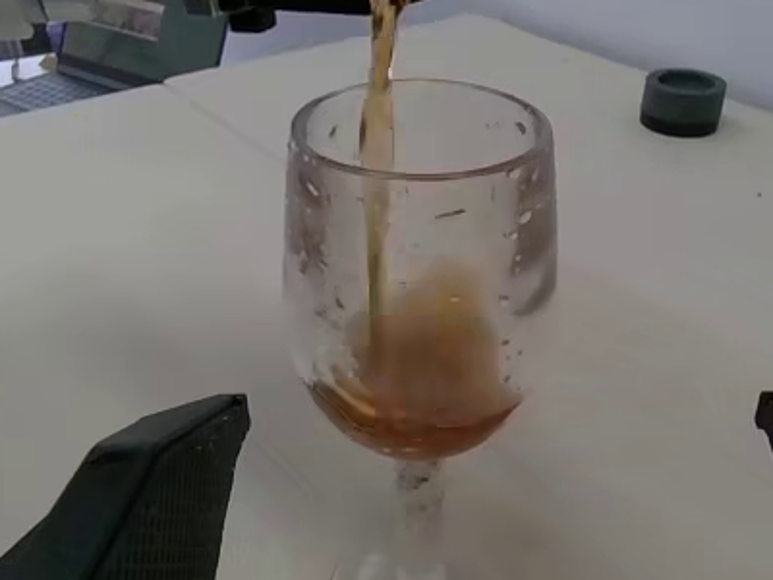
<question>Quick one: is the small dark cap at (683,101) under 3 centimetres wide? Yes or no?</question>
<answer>no</answer>
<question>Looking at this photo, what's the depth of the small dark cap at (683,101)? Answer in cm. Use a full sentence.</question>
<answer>The distance from the camera to the small dark cap at (683,101) is 61.2 centimetres.</answer>
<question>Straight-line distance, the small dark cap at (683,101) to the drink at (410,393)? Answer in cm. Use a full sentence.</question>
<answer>The distance of the small dark cap at (683,101) from the drink at (410,393) is about 51.8 centimetres.</answer>
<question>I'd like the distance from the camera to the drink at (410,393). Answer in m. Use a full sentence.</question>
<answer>The depth of the drink at (410,393) is 0.188 metres.</answer>
